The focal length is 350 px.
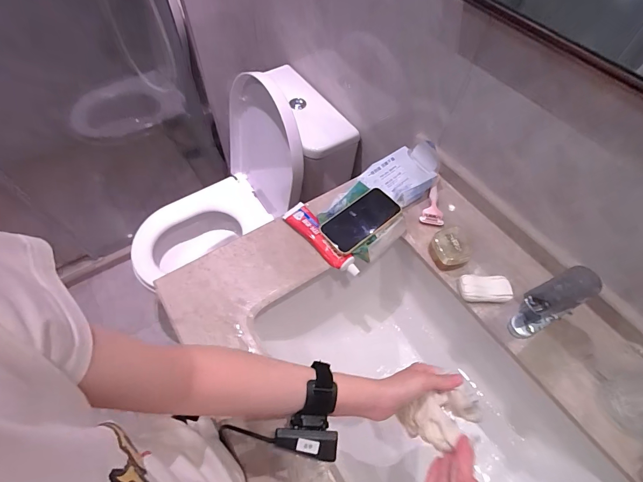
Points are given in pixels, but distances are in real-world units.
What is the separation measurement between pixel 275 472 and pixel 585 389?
45.5 centimetres

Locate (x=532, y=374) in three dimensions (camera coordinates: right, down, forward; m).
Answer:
(0.317, 0.201, 0.523)

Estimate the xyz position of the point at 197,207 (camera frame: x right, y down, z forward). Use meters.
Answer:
(-0.454, -0.122, 1.279)

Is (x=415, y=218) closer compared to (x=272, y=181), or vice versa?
(x=415, y=218)

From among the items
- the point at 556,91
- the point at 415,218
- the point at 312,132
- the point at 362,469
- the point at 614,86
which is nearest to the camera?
the point at 614,86

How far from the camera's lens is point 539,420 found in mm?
610

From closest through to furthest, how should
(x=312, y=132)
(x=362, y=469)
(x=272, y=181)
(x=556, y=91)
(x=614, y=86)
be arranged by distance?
(x=614, y=86)
(x=556, y=91)
(x=362, y=469)
(x=312, y=132)
(x=272, y=181)

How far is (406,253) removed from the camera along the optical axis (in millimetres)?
675

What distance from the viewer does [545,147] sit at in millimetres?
548

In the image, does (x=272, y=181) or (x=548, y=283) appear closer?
(x=548, y=283)

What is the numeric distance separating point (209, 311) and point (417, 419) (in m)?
0.342

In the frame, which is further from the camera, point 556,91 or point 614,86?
point 556,91

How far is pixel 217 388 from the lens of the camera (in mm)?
352

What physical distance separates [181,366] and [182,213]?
100.5cm

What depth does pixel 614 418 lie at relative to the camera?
0.496m

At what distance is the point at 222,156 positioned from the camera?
1974 millimetres

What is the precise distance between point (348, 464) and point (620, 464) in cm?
36.9

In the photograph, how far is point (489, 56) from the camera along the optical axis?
53.8 centimetres

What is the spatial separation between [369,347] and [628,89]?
0.578 metres

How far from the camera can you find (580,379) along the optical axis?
0.516 meters

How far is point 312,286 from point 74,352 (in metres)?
0.440

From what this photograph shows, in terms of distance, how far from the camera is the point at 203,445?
0.382 metres

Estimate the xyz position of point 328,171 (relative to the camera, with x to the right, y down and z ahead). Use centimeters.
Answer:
(2.0, -20.6, 103.8)
